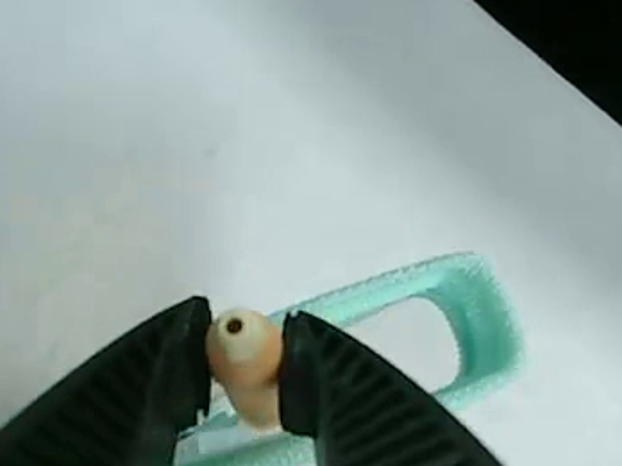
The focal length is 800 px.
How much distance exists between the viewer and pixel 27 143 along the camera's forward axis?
15.07 inches

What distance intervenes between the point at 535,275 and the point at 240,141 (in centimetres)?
16.2

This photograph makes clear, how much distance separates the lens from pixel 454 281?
0.18 meters

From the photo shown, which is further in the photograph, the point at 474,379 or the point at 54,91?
the point at 54,91

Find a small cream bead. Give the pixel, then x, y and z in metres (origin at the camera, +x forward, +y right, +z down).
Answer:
(238,361), at (0.131, -0.012, 0.021)

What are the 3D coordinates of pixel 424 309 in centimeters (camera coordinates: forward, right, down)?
(38.9, 5.4, 3.7)

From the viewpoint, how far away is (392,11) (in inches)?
18.01

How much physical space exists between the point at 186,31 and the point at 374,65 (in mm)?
104

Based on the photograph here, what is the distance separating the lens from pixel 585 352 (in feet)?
1.30

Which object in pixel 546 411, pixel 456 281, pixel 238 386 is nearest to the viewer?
pixel 238 386

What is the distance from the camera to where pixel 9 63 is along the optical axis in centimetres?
39.8

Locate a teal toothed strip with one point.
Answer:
(454, 306)

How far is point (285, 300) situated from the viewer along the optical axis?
37.7 centimetres

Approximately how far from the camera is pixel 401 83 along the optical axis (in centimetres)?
43.9

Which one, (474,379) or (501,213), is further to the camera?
(501,213)

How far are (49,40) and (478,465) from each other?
0.37 meters

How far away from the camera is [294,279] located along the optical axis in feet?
1.25

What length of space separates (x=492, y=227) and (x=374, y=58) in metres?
0.11

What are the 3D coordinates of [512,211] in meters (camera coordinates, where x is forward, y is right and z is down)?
(0.421, 0.104, -0.011)
